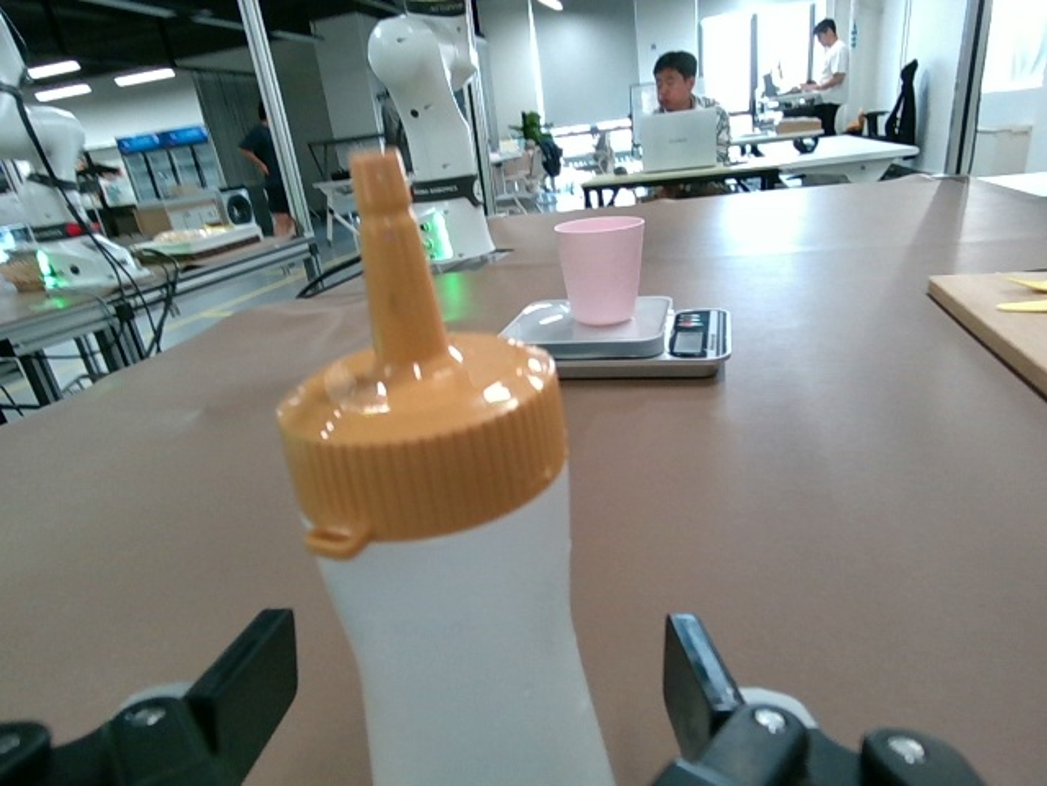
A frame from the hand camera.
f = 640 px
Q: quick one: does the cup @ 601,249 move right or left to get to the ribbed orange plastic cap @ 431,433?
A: Left.
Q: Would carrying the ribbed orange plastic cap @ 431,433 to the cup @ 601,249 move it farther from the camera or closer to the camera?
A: Farther.
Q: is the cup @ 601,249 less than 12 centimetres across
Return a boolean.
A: True
